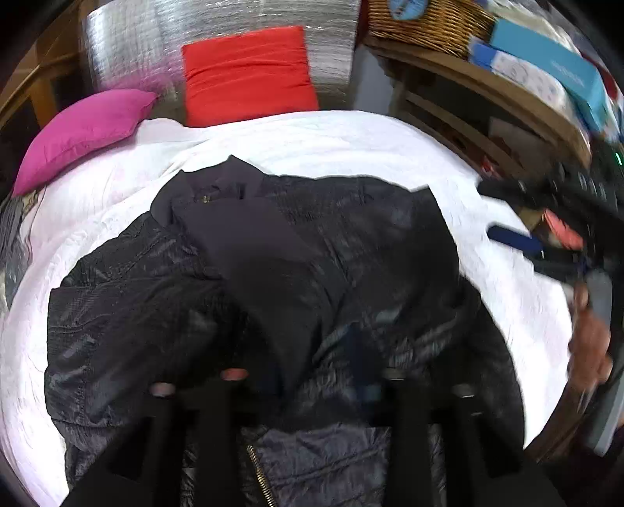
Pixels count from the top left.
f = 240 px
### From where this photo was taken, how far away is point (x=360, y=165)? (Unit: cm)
Maybe 36.4 cm.

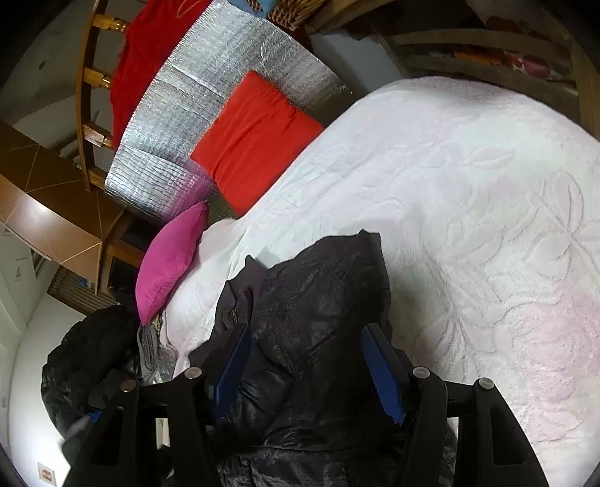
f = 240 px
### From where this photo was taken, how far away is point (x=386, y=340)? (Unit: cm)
Maybe 9.3 cm.

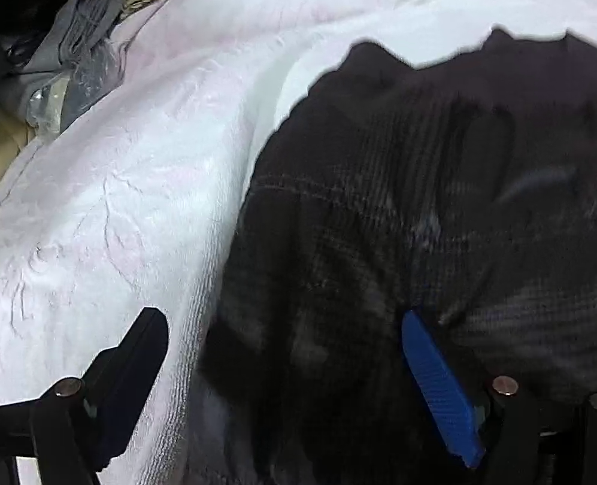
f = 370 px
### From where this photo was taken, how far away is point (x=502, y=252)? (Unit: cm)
Maybe 10.8 cm.

